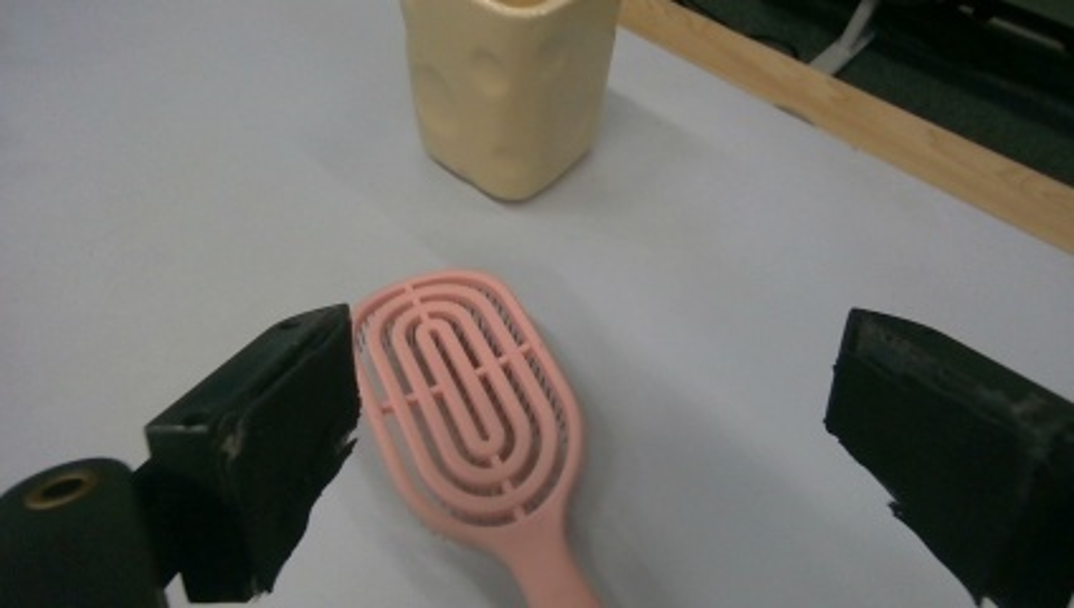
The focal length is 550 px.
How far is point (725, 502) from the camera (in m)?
0.222
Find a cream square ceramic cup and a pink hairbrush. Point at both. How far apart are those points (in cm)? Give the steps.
Cream square ceramic cup: at (507, 57), depth ~ 22.4 cm
Pink hairbrush: at (472, 406), depth ~ 20.8 cm
Gap across the image ~ 14.0 cm
Depth gap = 22.4 - 20.8 = 1.6 cm
Straight-line distance = sqrt(gap across the image**2 + depth gap**2) = sqrt(14.0**2 + 1.6**2) = 14.1 cm
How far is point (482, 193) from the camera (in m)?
0.307
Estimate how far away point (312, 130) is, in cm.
32.7
